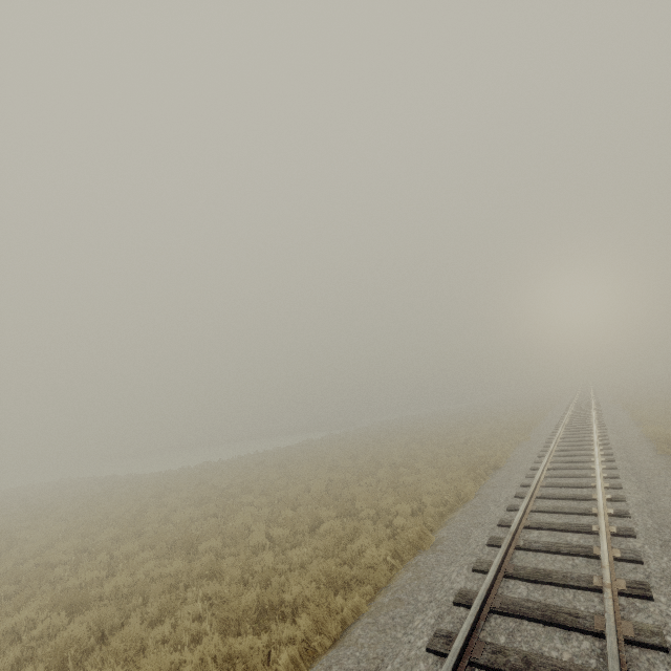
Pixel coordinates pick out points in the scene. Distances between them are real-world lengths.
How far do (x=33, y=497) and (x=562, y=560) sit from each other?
1345 inches

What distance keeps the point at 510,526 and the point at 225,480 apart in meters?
16.8

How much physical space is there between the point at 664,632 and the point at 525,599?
1.53 metres

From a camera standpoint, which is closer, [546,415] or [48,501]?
[48,501]

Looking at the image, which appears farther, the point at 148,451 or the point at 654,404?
the point at 148,451

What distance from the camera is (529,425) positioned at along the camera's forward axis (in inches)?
941

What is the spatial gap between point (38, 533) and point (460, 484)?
691 inches

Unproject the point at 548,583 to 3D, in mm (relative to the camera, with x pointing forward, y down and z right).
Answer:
(5387, 3981, 3426)

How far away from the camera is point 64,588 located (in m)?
9.03

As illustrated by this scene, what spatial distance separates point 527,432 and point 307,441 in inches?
869

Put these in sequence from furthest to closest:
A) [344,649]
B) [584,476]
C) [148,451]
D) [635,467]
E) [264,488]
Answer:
[148,451], [264,488], [635,467], [584,476], [344,649]

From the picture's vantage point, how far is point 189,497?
17625mm

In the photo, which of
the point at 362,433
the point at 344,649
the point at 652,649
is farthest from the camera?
the point at 362,433

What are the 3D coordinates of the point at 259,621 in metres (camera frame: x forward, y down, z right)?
(6.61, 5.63, -1.50)

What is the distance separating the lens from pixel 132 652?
5.82 meters

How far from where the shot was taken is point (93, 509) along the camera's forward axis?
60.9 feet

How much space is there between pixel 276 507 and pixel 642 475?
12460 mm

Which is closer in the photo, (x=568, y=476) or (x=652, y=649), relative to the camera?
(x=652, y=649)

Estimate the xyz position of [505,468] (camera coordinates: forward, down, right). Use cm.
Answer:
(1362, 539, 692)

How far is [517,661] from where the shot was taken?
397cm

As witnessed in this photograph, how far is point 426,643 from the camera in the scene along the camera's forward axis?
4547 mm

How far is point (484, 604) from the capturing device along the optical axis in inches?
197

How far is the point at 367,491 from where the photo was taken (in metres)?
14.0
